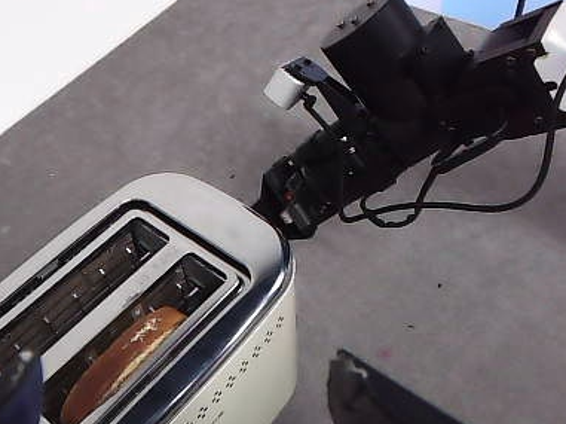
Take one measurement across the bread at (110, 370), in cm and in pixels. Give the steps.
True size ≈ 9.8 cm
Edges: (61, 423), (170, 307)
Size in pixels = √((170 - 61)² + (423 - 307)²) = 159 px
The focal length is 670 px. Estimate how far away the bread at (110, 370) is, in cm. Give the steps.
Distance = focal length · true size / size in pixels = 670 · 9.8 / 159 = 41.3 cm
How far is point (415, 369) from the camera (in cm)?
57.2
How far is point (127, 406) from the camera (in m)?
0.385
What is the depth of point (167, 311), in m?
0.433
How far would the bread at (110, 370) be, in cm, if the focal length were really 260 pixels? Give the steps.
Distance = focal length · true size / size in pixels = 260 · 9.8 / 159 = 16.0 cm
